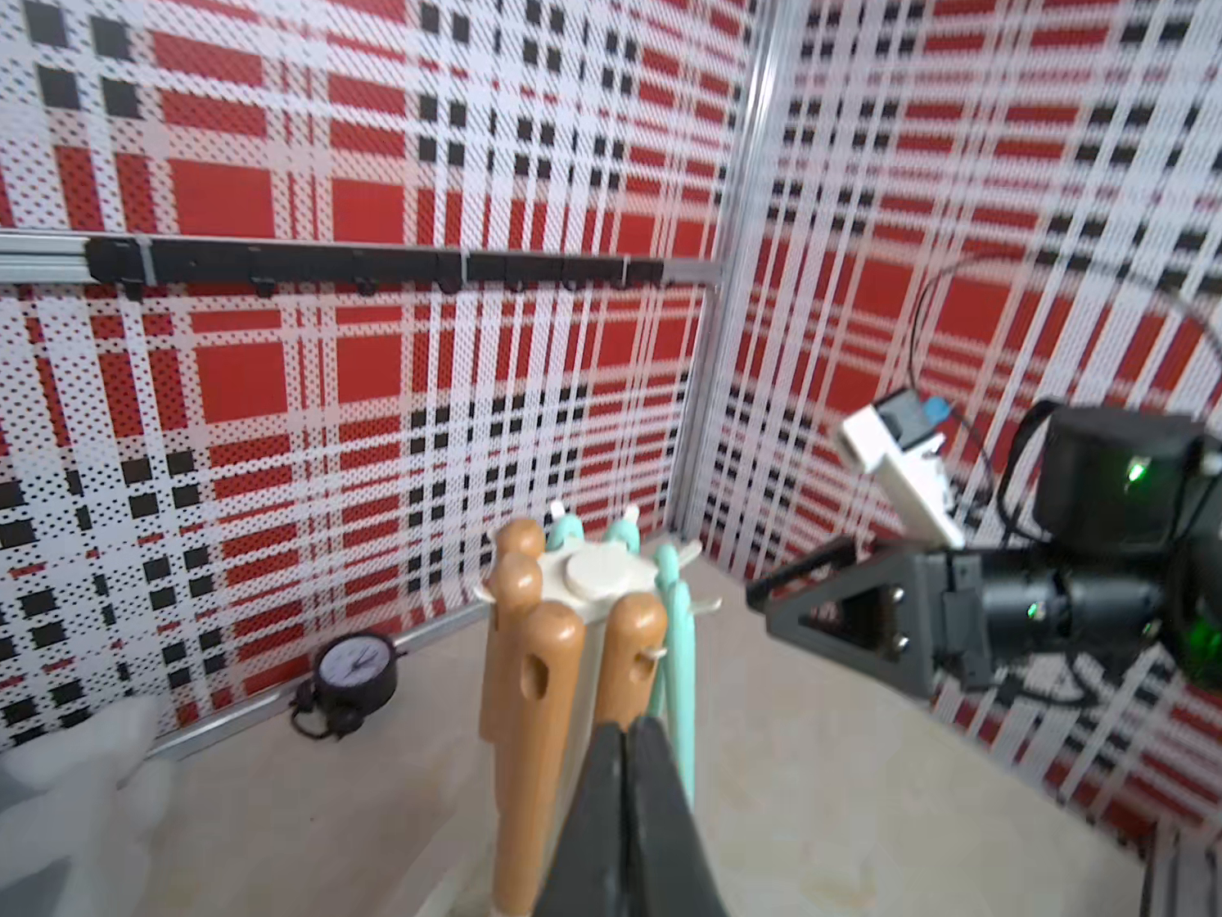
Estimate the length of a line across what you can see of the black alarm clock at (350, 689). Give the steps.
Real size: about 8.4 cm
Endpoints: (313, 668), (381, 706)
Apparent size = sqrt((381 - 313)^2 + (706 - 668)^2) = 78 px
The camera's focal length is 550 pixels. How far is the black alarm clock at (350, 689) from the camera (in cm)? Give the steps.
Depth = focal length * real size / apparent size = 550 * 8.4 / 78 = 59.2 cm
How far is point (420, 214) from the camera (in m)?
0.56
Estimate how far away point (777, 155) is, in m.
0.83
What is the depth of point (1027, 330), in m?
0.65
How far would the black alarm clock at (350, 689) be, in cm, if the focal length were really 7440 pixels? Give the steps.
Depth = focal length * real size / apparent size = 7440 * 8.4 / 78 = 801.2 cm
